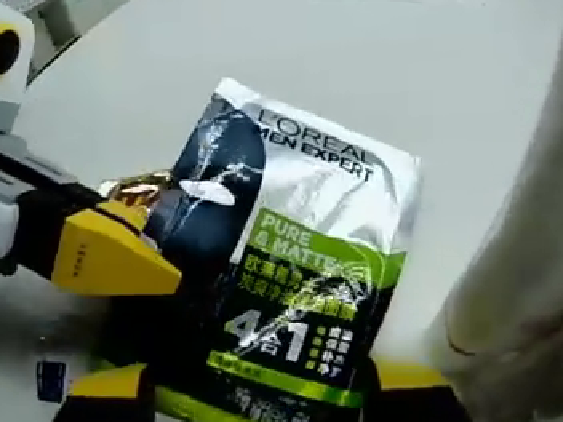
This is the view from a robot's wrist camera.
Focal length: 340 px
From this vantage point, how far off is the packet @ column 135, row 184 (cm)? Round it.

21 centimetres.

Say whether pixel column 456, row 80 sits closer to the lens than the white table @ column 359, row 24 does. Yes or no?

Yes.

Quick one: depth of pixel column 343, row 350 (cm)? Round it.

12 centimetres.

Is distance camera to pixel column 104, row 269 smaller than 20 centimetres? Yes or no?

Yes.

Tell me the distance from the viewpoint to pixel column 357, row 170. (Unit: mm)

150 millimetres.

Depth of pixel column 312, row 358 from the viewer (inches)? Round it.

5 inches.

